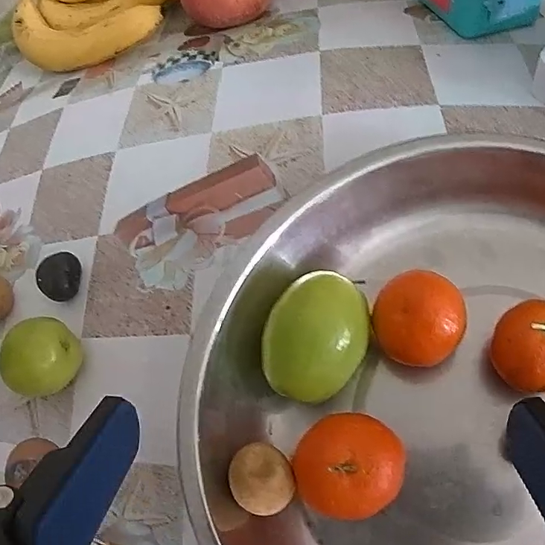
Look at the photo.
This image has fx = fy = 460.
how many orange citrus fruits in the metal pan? three
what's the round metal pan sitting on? a checkered, patterned tablecloth
need width of the green fruit @ <315, 339> 0.039 m
What's the distance from my viewpoint to the green fruit @ <315, 339>? 0.161 m
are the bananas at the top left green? No, the bananas are yellow.
